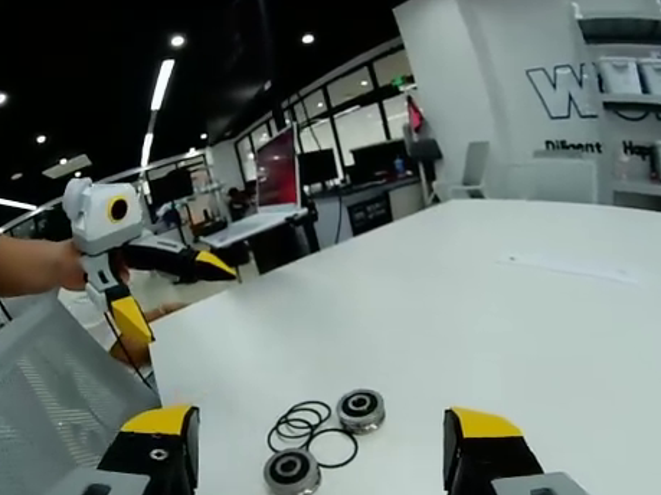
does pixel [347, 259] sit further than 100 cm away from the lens No.
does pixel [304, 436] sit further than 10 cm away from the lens Yes.
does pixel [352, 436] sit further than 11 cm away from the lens Yes.
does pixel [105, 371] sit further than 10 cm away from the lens Yes.
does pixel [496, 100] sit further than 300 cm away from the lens No.
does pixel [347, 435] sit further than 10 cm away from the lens Yes.
